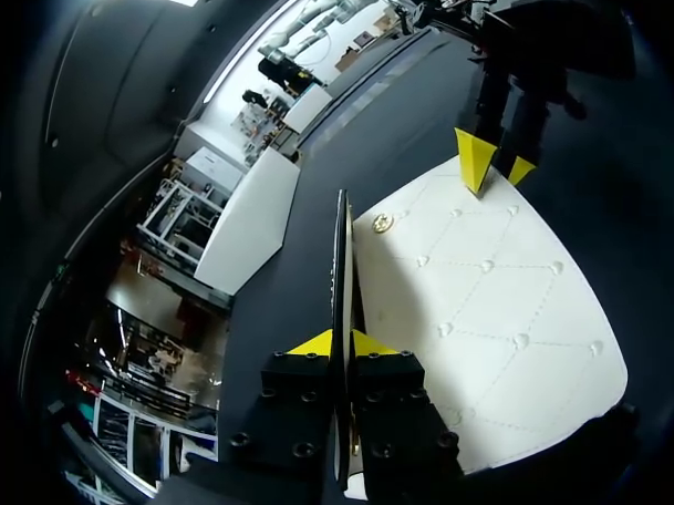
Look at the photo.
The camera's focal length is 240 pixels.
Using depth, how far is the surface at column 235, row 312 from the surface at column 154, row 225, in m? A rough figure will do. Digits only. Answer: 3.46
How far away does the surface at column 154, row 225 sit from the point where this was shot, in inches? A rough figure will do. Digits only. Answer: 112
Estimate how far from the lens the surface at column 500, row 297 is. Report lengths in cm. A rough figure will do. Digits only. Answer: 10
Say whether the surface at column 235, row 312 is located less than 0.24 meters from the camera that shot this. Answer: No
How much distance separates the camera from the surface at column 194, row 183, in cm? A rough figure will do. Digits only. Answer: 392
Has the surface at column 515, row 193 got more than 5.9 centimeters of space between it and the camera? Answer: Yes
